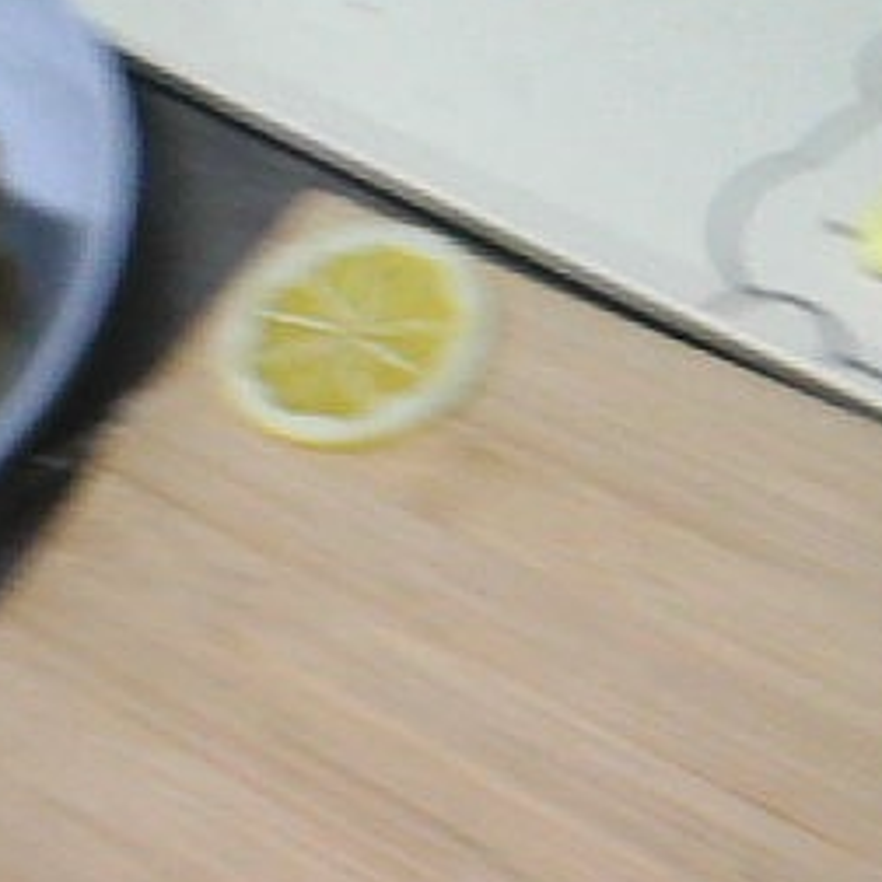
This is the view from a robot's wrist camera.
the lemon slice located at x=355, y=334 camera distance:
37.7 centimeters
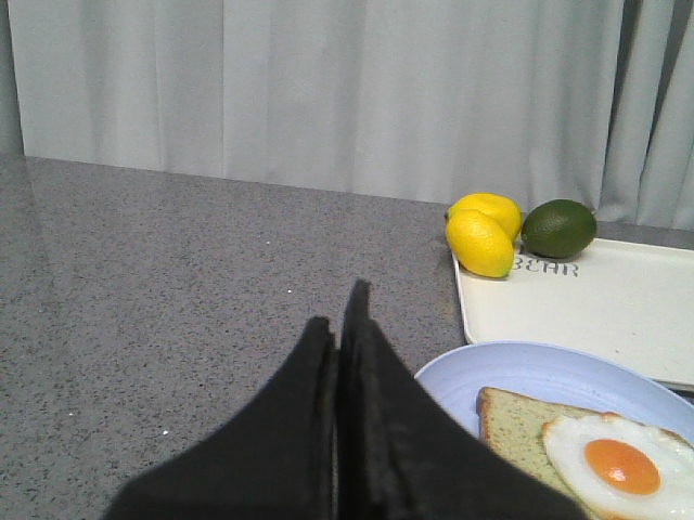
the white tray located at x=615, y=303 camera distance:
53.9 centimeters
